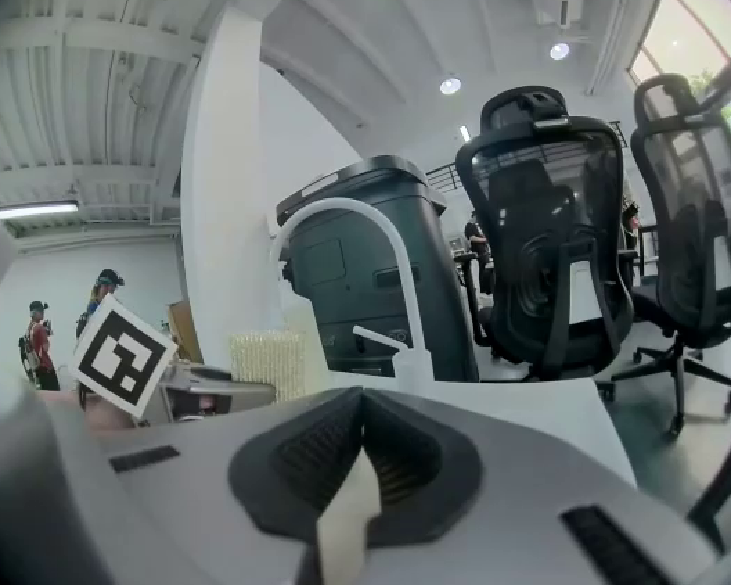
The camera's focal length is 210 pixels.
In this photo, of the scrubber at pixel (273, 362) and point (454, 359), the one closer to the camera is the scrubber at pixel (273, 362).
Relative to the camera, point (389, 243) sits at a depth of 54.5 centimeters.
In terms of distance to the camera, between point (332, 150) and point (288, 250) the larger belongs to point (332, 150).
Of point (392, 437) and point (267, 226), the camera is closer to point (392, 437).
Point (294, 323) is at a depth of 40.1 centimeters.
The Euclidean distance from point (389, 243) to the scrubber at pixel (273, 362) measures 42.0 centimeters.
